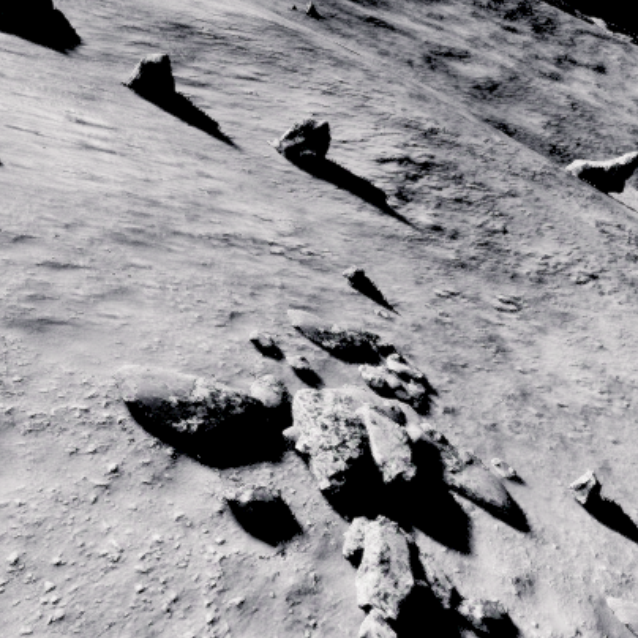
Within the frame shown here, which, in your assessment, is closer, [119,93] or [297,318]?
[297,318]

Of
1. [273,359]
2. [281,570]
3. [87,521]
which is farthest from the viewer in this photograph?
[273,359]

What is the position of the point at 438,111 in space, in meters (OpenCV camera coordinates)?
(12.34, -21.38, 50.65)

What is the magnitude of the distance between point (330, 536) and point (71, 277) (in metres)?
6.40

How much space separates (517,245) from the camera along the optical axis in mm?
27769

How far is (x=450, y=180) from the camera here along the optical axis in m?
33.1

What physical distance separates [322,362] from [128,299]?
386 centimetres

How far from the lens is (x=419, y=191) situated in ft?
95.8

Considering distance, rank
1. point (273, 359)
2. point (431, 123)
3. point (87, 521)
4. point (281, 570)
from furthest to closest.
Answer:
1. point (431, 123)
2. point (273, 359)
3. point (281, 570)
4. point (87, 521)

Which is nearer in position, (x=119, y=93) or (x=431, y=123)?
(x=119, y=93)

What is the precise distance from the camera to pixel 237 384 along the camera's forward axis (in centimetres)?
840

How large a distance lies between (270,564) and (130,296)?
5.76m

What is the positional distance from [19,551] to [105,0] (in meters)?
47.7

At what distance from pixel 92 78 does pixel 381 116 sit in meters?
21.9

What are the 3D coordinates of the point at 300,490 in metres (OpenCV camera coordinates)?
(-0.22, 2.28, 6.87)

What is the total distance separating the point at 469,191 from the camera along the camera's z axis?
107 ft

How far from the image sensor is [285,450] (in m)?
7.44

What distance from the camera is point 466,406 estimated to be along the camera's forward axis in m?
11.4

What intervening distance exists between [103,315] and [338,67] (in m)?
48.2

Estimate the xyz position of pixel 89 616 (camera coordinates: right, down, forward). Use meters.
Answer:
(-1.95, 2.54, 4.52)

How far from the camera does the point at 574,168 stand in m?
59.4

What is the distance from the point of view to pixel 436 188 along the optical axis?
30.8 meters
